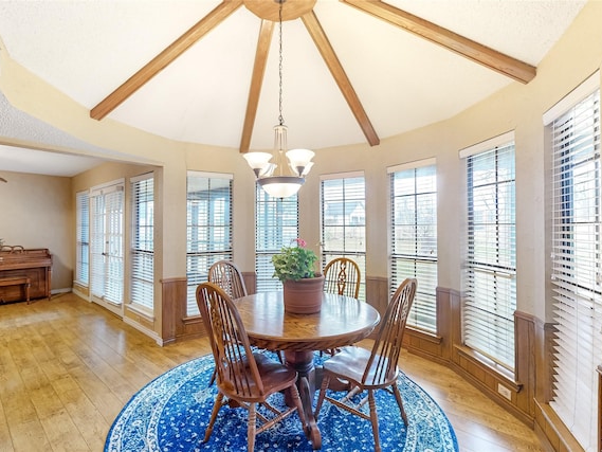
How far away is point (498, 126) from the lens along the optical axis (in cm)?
256

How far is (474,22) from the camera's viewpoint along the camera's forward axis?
215cm

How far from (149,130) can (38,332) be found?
326 cm

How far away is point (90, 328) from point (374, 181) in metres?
4.50

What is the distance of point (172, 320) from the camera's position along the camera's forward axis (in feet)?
12.2

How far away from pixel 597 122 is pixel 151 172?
4325 millimetres

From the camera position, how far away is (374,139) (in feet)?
12.4

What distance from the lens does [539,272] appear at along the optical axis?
218 cm

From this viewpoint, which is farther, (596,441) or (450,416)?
(450,416)

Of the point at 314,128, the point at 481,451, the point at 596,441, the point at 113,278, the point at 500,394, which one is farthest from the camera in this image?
the point at 113,278

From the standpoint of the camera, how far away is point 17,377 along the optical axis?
9.24 ft

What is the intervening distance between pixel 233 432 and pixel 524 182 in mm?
2808

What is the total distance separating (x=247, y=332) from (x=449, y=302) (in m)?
2.26

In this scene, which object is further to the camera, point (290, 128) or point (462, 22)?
point (290, 128)

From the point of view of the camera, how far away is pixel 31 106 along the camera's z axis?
7.08ft

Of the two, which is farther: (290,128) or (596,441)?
(290,128)

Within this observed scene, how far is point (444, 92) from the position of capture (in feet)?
9.47

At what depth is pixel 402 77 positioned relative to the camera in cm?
298

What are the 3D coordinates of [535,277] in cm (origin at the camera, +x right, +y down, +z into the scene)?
(167, 37, 221)

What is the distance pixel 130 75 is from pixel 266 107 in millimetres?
1512

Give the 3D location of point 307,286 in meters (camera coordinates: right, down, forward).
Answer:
(0.04, 0.46, 2.26)

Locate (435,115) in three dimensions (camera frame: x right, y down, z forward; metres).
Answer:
(1.41, -1.16, 3.21)

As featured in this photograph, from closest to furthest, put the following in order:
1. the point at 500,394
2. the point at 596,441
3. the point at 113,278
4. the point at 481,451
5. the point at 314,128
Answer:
the point at 596,441 → the point at 481,451 → the point at 500,394 → the point at 314,128 → the point at 113,278
